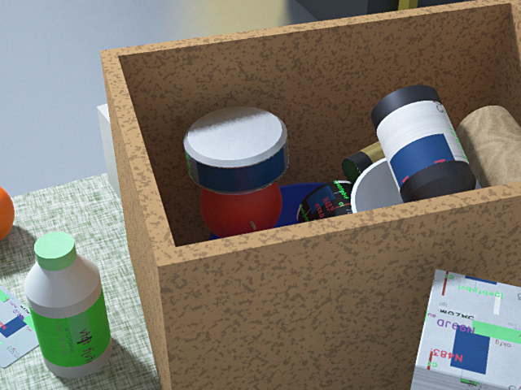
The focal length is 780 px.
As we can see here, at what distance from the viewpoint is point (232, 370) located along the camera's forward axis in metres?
0.516

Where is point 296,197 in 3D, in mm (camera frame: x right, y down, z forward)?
(35, 2, 747)

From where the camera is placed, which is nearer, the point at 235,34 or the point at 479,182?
the point at 479,182

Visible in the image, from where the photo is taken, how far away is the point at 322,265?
47.8cm

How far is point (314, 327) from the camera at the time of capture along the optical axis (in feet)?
1.681

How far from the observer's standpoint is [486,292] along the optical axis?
0.467 meters

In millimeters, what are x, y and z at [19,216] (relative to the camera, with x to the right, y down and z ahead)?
(-251, 22, 809)

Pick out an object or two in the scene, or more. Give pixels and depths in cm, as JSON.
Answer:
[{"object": "bottle", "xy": [421, 145], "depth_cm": 55.9}]

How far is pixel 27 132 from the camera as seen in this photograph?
212.1cm

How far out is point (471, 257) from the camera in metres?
0.514

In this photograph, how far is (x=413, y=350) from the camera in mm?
561

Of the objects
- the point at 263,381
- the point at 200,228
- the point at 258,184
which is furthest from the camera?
the point at 200,228

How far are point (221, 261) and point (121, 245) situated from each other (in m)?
0.344

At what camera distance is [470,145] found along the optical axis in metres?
0.592

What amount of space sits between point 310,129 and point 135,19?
6.712ft

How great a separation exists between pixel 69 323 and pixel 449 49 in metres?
0.413

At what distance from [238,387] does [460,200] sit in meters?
0.194

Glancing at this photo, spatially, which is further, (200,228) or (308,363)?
(200,228)
